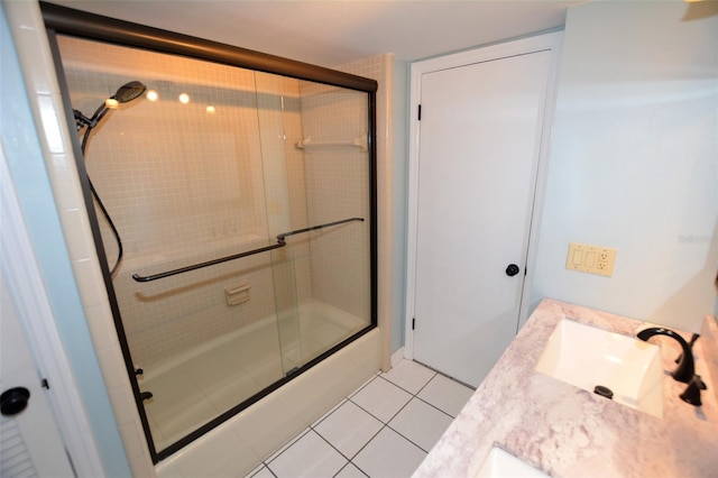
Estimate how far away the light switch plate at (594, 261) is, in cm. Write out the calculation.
Endpoints: (567, 255), (615, 263)
True span ≈ 21.6 cm
Apparent span = √((615 - 567)² + (263 - 255)²) = 49 px
Focal length ≈ 310 px
Depth = focal length · true span / apparent span = 310 · 21.6 / 49 = 136.7 cm
